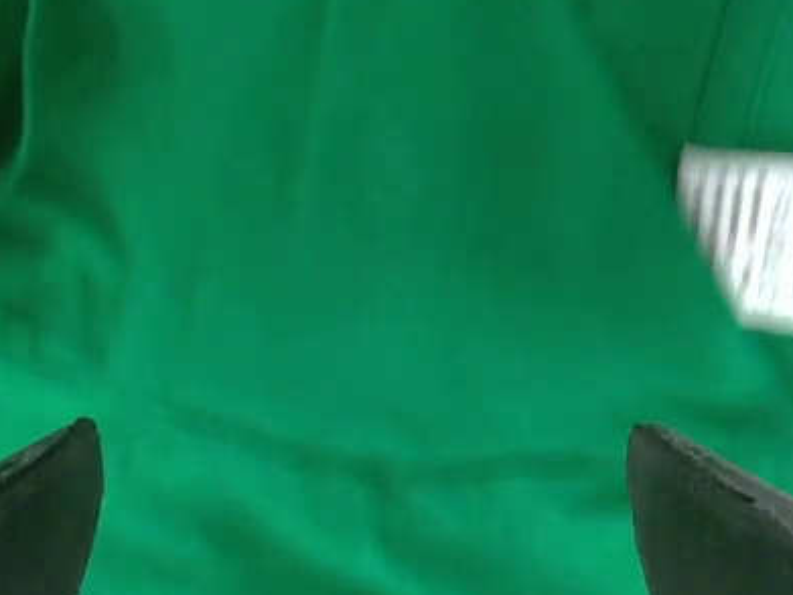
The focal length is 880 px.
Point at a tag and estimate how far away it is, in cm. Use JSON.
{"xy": [757, 234], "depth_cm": 16.9}
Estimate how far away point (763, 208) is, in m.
0.17
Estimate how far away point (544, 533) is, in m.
0.21
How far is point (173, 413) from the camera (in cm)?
21.9
